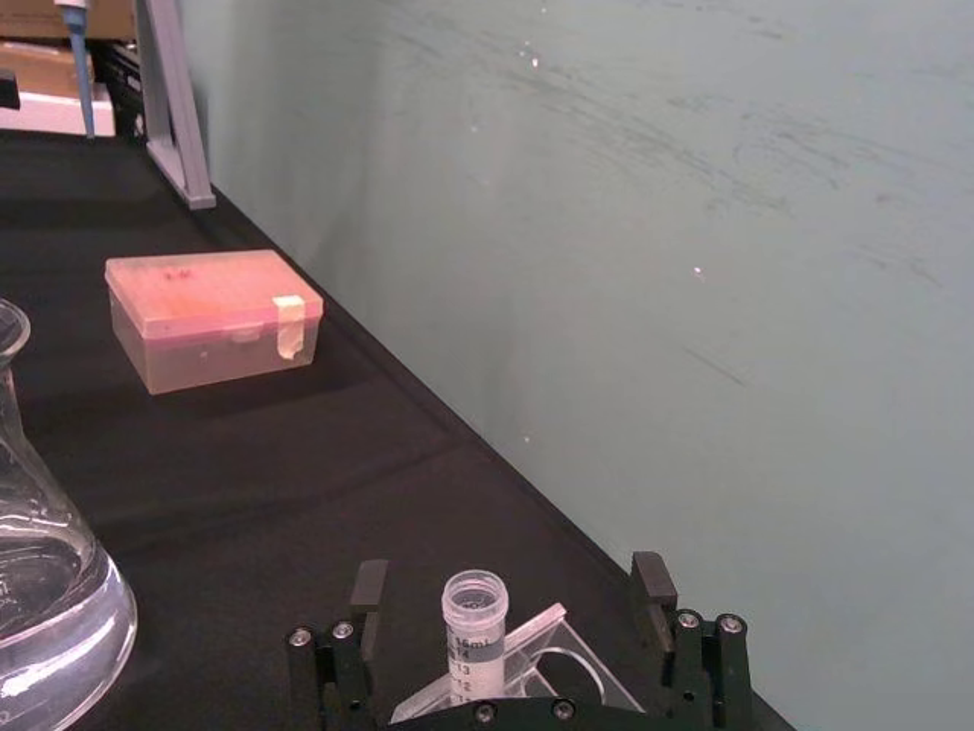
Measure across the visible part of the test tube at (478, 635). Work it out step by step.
True span ≈ 1.6 cm
Opposite edges: (448, 639), (504, 633)
Apparent span = √((504 - 448)² + (639 - 633)²) = 56 px
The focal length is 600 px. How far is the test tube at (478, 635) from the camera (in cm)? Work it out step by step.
Distance from the camera = focal length · true span / apparent span = 600 · 1.6 / 56 = 17.1 cm
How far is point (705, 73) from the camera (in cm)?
60.3
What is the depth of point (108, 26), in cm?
141.1
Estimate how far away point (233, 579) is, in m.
0.290
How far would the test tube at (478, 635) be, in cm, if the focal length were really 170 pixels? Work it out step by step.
Distance from the camera = focal length · true span / apparent span = 170 · 1.6 / 56 = 4.9 cm
